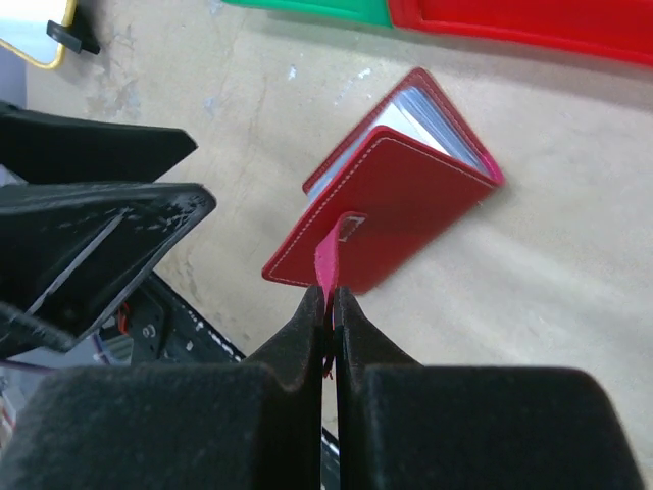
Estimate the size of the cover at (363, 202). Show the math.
Real size ≈ 12.6 cm
Endpoints: (267, 280), (464, 121)
Size in the image = √((464 − 267)² + (280 − 121)²) = 253 px
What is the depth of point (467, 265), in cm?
21.6
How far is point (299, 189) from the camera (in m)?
0.273
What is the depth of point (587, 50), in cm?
14.2
